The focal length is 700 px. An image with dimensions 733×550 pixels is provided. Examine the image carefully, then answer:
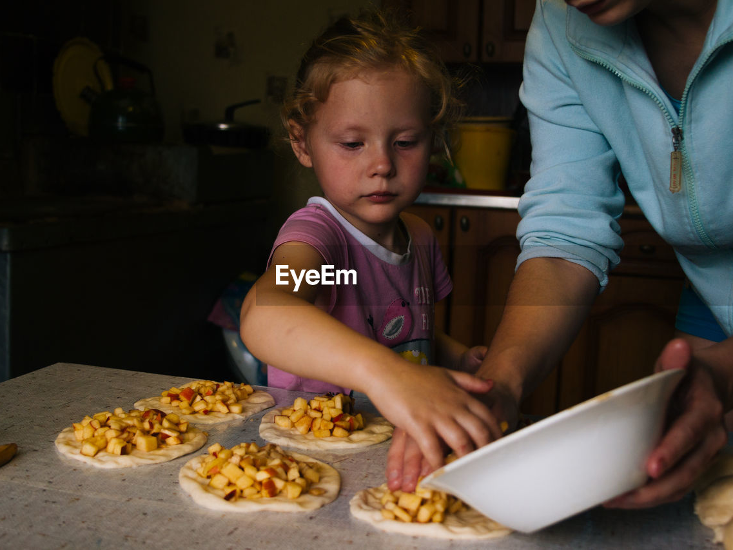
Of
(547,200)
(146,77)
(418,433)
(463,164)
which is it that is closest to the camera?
(418,433)

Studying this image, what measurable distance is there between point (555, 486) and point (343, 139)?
735 mm

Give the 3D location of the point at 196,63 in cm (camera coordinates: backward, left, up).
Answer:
(-318, 77, 96)

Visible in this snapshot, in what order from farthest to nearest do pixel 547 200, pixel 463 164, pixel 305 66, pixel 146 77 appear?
pixel 146 77 > pixel 463 164 > pixel 305 66 > pixel 547 200

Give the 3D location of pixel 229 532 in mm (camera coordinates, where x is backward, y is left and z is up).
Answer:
(-686, 135, -253)

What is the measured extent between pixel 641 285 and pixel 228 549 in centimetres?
189

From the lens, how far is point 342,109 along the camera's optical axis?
117 cm

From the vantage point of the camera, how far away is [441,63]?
4.35 ft

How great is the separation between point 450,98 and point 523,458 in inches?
35.3

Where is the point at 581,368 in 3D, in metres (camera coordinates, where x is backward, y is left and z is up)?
(-2.37, -0.73, -0.32)

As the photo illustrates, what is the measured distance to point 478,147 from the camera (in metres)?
2.55

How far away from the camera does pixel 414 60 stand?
1.23 metres

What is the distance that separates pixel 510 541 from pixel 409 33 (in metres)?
0.96

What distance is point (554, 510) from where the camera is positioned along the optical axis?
0.57 meters

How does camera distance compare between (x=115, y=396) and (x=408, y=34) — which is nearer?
(x=115, y=396)

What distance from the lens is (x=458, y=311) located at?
8.16 feet

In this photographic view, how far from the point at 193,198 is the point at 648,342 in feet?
5.38

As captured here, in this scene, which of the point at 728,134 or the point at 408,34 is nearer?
the point at 728,134

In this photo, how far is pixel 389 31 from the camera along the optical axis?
127cm

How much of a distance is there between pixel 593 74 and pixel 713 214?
261 millimetres

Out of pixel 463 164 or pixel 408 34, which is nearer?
pixel 408 34

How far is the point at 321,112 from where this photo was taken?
3.95ft

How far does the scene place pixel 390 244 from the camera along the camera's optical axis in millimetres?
1334
